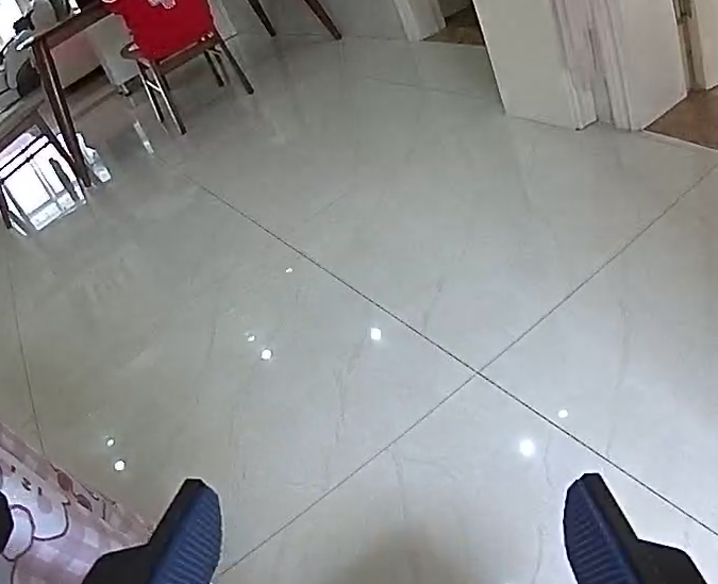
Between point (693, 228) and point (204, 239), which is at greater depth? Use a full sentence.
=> In terms of distance to the camera, between point (693, 228) and point (204, 239) the larger belongs to point (204, 239).
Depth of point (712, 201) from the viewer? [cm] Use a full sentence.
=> The depth of point (712, 201) is 118.6 cm.
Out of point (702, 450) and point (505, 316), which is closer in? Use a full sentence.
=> The nearer to the camera, of point (702, 450) and point (505, 316), is point (702, 450).
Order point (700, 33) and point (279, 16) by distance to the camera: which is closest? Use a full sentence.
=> Looking at point (700, 33) and point (279, 16), the camera sits closer to point (700, 33).
